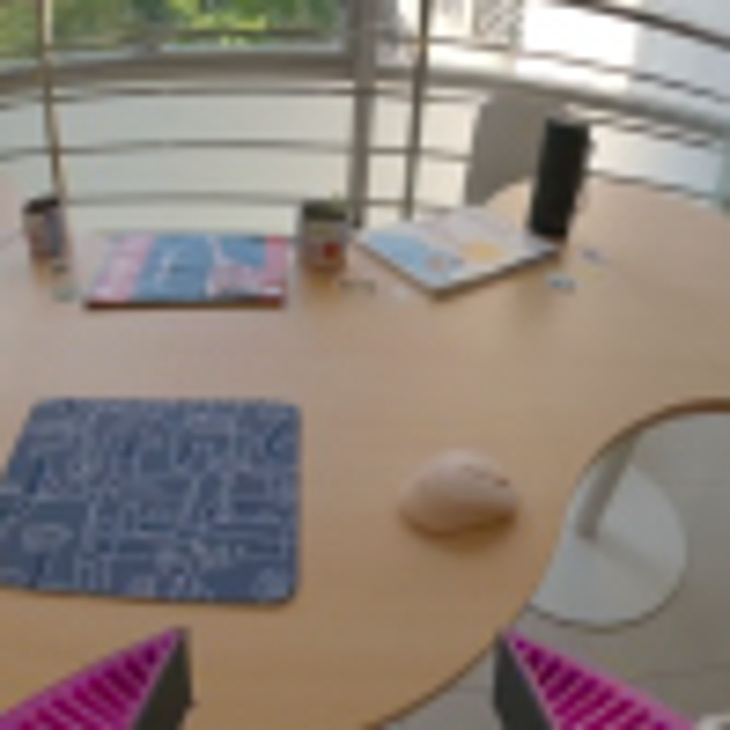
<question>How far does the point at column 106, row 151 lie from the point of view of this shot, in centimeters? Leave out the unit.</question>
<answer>214</answer>
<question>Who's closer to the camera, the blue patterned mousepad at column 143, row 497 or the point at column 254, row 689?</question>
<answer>point at column 254, row 689</answer>
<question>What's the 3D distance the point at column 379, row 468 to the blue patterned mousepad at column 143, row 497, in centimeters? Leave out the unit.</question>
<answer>23</answer>
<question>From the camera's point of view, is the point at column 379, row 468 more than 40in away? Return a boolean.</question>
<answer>False</answer>
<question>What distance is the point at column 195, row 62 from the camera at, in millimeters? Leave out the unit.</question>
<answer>2048</answer>
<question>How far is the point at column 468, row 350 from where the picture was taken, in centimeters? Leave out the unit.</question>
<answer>80</answer>
